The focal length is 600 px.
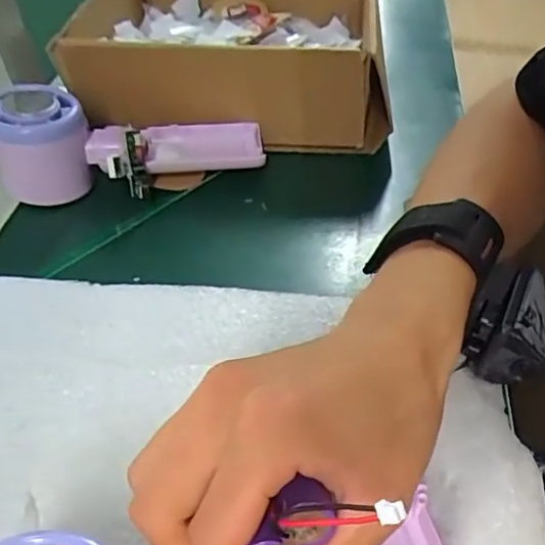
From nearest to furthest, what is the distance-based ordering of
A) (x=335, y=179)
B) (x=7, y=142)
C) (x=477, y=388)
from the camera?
1. (x=477, y=388)
2. (x=7, y=142)
3. (x=335, y=179)

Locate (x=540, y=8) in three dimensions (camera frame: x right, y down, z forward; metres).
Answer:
(0.390, -0.381, 0.863)

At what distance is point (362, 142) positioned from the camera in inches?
17.18

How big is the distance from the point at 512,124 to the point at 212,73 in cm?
19.7

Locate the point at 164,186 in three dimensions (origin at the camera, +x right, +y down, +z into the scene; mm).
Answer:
(-69, -54, 417)

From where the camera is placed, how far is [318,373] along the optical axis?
0.191m

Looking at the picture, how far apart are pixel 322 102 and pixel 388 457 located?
29.5 cm

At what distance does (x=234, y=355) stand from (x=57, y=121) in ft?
0.604

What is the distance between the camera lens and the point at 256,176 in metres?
0.419

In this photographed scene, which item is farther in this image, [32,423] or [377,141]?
[377,141]

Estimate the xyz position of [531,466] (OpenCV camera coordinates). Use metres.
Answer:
(0.113, 0.085, 0.240)

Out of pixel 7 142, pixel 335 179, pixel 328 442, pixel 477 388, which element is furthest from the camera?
pixel 335 179

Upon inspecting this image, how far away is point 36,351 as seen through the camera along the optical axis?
0.311m

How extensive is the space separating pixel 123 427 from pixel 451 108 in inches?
14.68

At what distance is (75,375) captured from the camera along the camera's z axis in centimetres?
29.8

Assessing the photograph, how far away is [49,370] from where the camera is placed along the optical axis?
302 mm

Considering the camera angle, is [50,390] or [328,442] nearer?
[328,442]

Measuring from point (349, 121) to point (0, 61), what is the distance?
0.720 feet

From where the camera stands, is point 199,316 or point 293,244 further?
point 293,244

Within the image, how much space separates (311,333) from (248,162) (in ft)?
0.497

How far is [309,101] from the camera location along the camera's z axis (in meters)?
0.422

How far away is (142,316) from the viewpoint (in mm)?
321

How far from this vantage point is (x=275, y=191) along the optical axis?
41.5 centimetres
